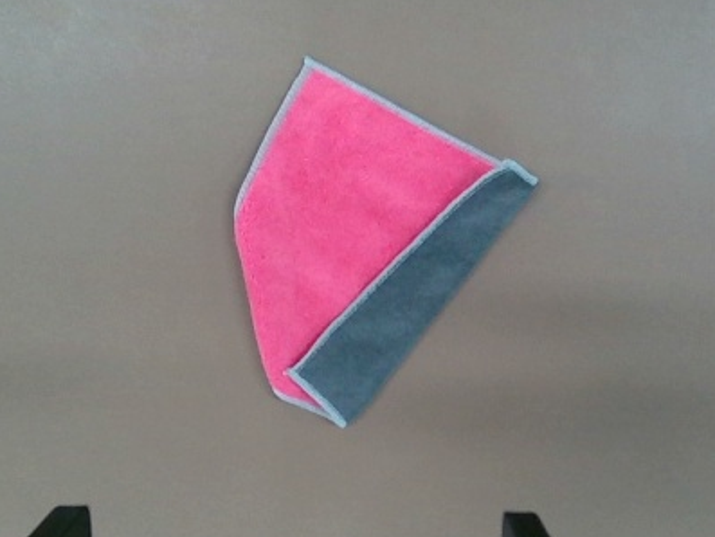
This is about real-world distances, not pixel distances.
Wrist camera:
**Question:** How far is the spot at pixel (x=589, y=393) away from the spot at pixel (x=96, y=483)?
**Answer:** 16.3 inches

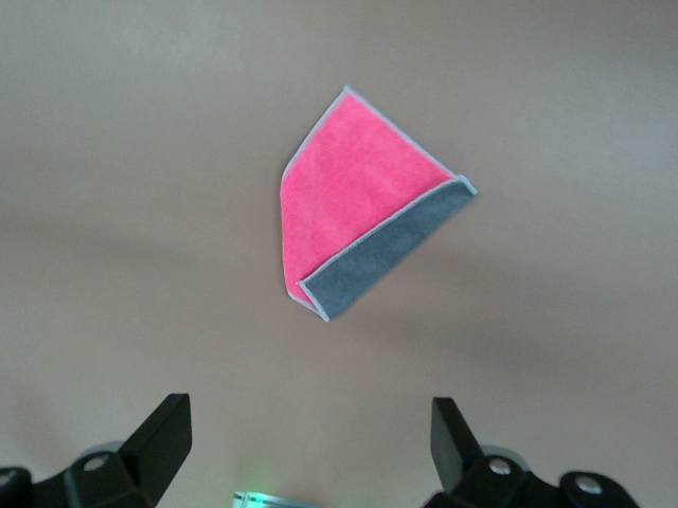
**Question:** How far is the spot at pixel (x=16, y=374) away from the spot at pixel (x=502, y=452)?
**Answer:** 27.6 inches

